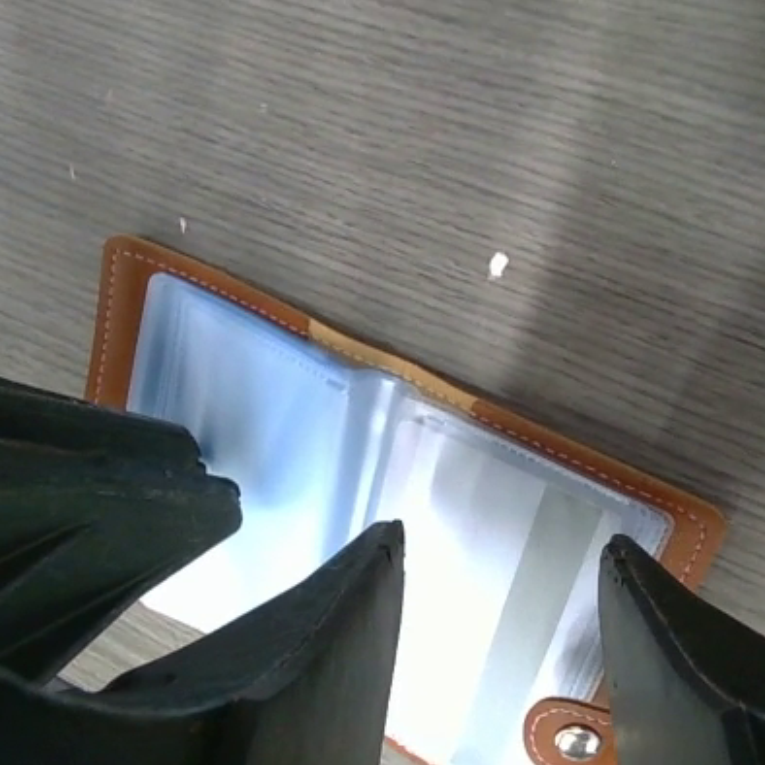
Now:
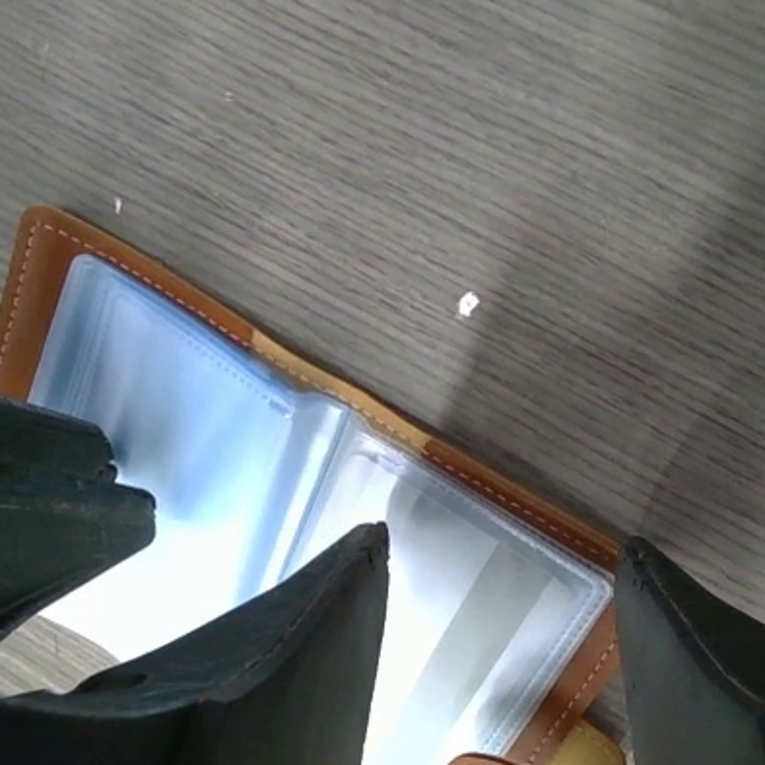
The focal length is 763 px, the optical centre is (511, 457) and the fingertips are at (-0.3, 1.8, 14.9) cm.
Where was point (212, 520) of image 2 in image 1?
[291, 499]
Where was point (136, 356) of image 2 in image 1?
[211, 358]
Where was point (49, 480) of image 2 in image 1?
[141, 470]
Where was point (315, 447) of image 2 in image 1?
[374, 419]
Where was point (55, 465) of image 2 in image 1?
[147, 458]
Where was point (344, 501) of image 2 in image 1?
[401, 464]
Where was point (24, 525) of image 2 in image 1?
[123, 511]
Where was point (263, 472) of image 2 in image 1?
[329, 447]
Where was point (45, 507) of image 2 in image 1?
[139, 494]
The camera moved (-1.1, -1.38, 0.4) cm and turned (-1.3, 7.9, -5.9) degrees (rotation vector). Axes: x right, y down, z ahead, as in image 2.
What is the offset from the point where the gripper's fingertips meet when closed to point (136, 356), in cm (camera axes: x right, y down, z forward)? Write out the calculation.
Match in image 1: (211, 358)
Lens distortion: small
With the camera's turn undone = (211, 358) rotated by (1.3, -7.9, 5.9) degrees = (94, 295)
Shift in y = 295 - 356 = -61 px
Pixels from centre = 295 - 457 = -162 px
Depth = (focal length * move down - pixels from centre * move ahead) / shift = (763 * (-1.38) - (-162) * 0.4) / (-61) = (-1052.94 - (-64.8)) / (-61) = -988.14 / (-61) = 16.2 cm
Right of the camera = (x - centre x) * depth / focal length = (136 - 511) * 16.2 / 763 = -8.0 cm
Down from the camera = (y - centre y) * depth / focal length = (356 - 457) * 16.2 / 763 = -2.1 cm
From the fingertips = (right, down, depth) - fingertips = (-8.0, -2.1, 16.2) - (-0.3, 1.8, 14.9) = (-7.7, -3.9, 1.3) cm
Between the fingers? no
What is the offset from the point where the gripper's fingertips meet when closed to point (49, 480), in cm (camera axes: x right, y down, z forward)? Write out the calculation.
Match in image 1: (141, 470)
Lens distortion: small
With the camera's turn undone = (141, 470) rotated by (1.3, -7.9, 5.9) degrees = (2, 406)
Shift in y = 406 - 480 = -74 px
Pixels from centre = 406 - 457 = -51 px
Depth = (focal length * move down - pixels from centre * move ahead) / shift = (763 * (-1.38) - (-51) * 0.4) / (-74) = (-1052.94 - (-20.4)) / (-74) = -1032.54 / (-74) = 14.0 cm
Right of the camera = (x - centre x) * depth / focal length = (49 - 511) * 14.0 / 763 = -8.5 cm
Down from the camera = (y - centre y) * depth / focal length = (480 - 457) * 14.0 / 763 = 0.4 cm
From the fingertips = (right, down, depth) - fingertips = (-8.5, 0.4, 14.0) - (-0.3, 1.8, 14.9) = (-8.2, -1.4, -0.9) cm
Between the fingers? no
